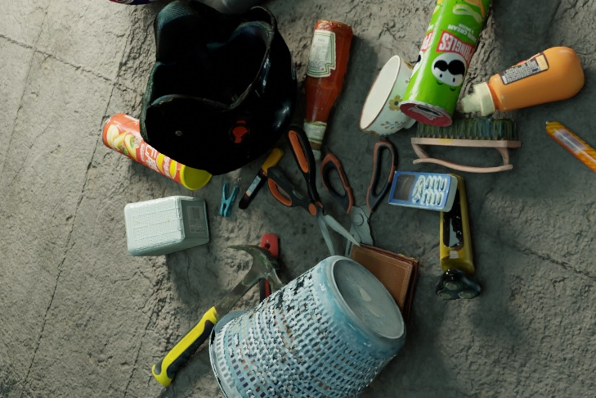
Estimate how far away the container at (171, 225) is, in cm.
125.4
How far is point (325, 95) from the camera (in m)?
1.095
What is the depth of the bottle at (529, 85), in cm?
94.0
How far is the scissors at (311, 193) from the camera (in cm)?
111.1
